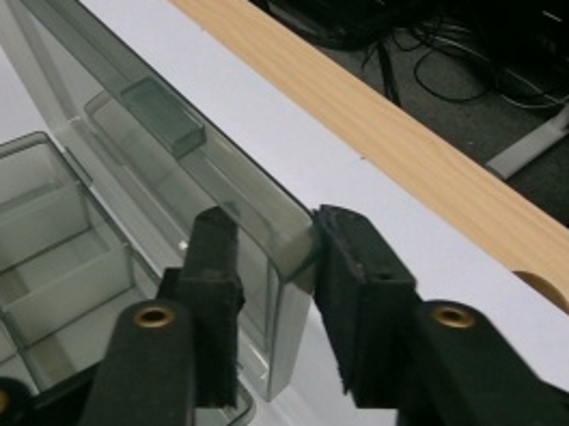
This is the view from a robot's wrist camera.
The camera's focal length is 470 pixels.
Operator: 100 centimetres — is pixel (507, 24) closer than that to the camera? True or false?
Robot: False.
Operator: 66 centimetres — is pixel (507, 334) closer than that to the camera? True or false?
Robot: True.
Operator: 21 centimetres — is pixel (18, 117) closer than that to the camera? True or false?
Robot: False.
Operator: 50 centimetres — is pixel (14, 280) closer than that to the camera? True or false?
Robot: True.
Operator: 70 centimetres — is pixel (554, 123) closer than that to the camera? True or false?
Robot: False.
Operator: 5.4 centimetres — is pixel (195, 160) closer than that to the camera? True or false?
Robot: False.
